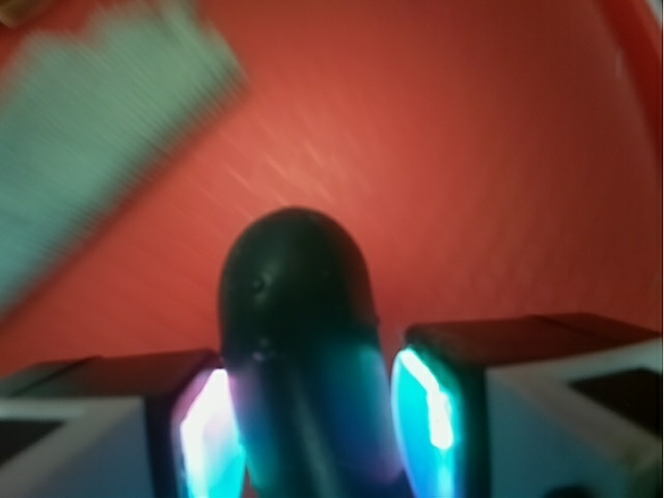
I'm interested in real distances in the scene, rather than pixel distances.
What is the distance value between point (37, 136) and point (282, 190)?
9.7 cm

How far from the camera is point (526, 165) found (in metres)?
0.121

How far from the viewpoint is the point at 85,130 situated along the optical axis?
0.399ft

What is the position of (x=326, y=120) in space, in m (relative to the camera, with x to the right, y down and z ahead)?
(0.004, -0.049, 0.124)

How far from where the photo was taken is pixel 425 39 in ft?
0.401

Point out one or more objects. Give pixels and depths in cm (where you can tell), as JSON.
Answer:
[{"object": "pickle", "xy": [296, 341]}, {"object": "tray floor", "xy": [467, 156], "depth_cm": 12.2}, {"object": "cloth", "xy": [94, 136], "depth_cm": 12.2}]

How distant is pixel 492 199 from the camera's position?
0.400 ft

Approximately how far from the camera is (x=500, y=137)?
0.399 feet

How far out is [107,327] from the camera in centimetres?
12.7

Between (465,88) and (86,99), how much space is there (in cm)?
14.1

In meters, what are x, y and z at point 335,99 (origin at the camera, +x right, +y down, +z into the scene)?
(0.007, -0.057, 0.124)

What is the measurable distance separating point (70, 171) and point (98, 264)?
0.118 feet

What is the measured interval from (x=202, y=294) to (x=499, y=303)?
108 mm

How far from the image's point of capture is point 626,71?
0.118 meters

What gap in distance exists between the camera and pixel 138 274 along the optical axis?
0.126m
